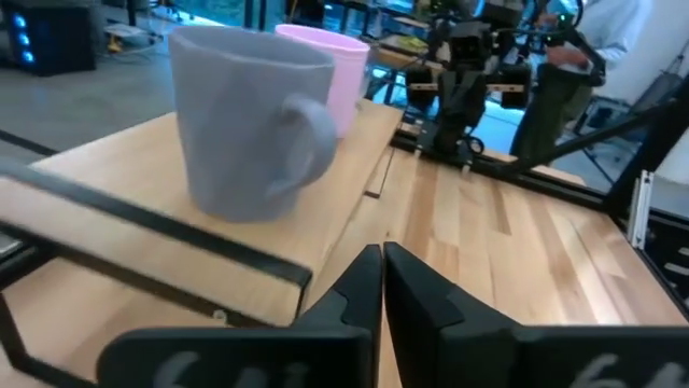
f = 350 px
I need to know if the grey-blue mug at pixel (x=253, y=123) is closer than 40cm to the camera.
Yes.

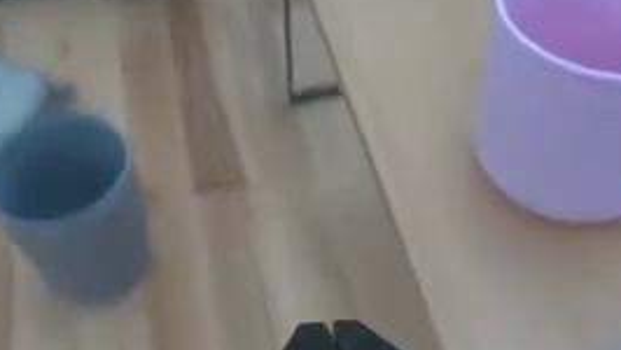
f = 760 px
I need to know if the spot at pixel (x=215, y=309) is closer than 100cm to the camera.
Yes.

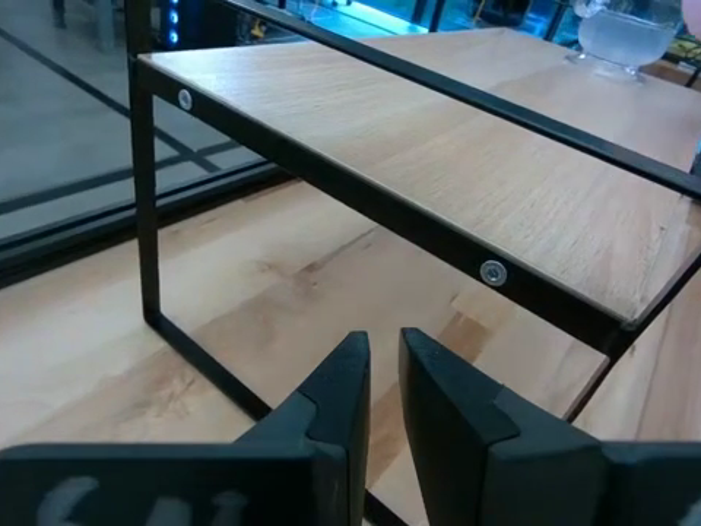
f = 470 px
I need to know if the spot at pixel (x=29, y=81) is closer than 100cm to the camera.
No.

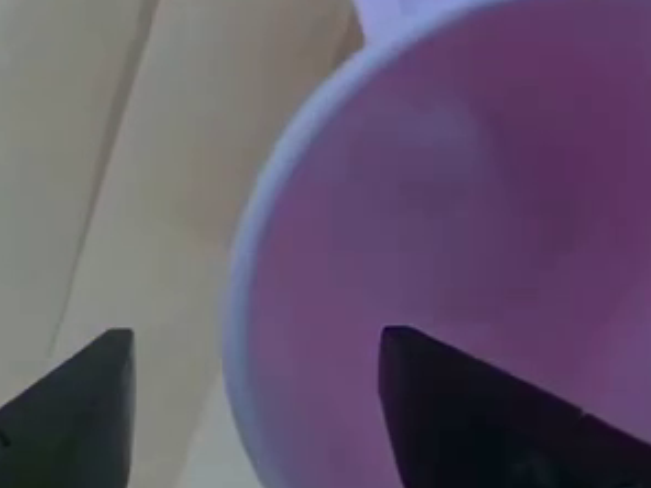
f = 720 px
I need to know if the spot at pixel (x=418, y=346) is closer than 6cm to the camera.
No.

